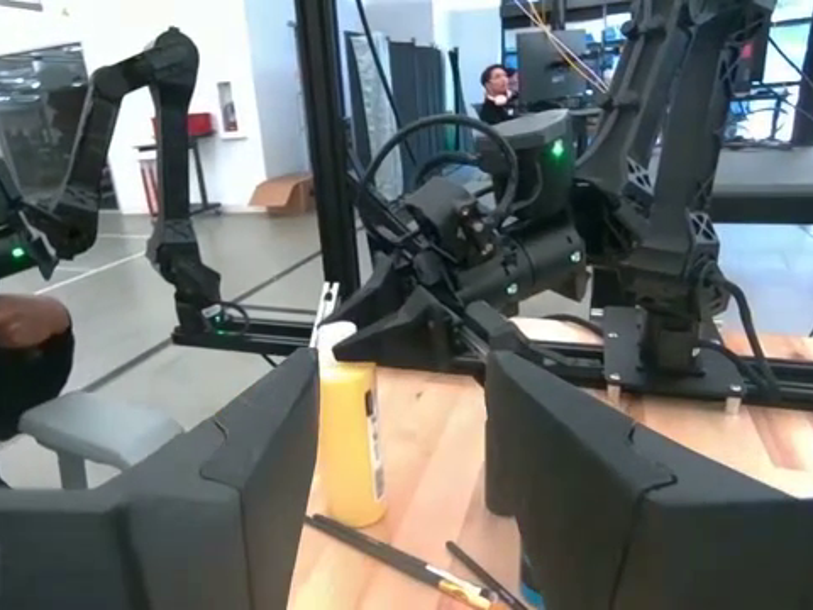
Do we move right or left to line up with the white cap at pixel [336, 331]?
Left
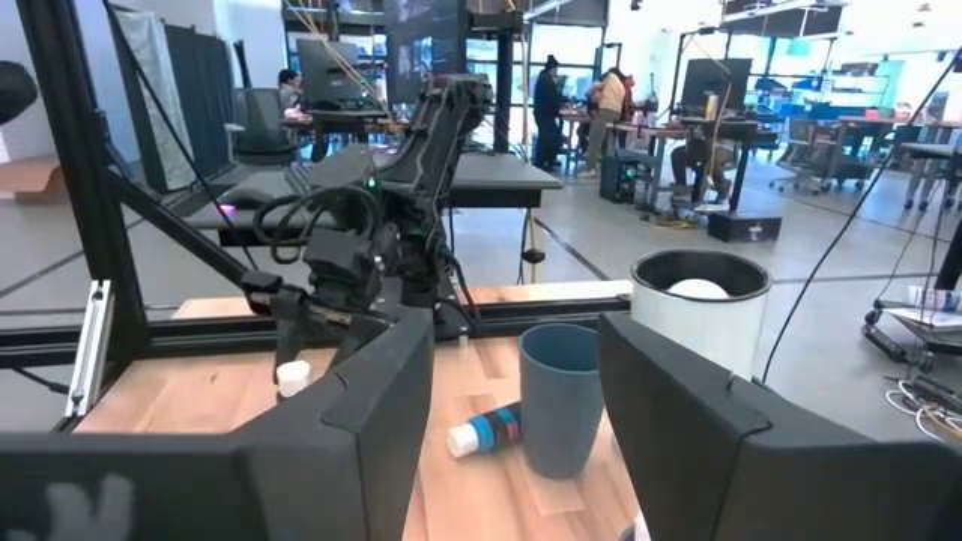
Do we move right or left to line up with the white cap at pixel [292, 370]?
Left
